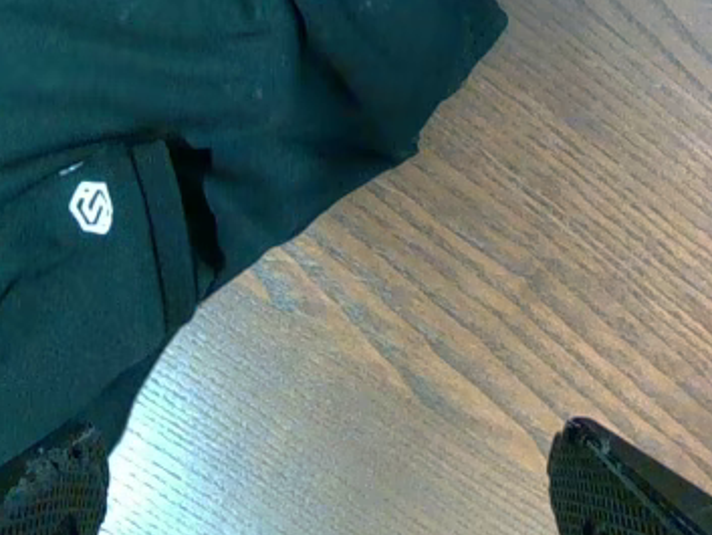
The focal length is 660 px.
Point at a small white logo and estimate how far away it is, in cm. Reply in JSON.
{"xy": [91, 200], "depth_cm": 23.5}
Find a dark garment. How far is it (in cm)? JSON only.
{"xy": [1, 33], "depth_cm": 26.2}
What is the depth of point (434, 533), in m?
0.281
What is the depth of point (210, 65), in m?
0.270
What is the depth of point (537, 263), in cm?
29.4
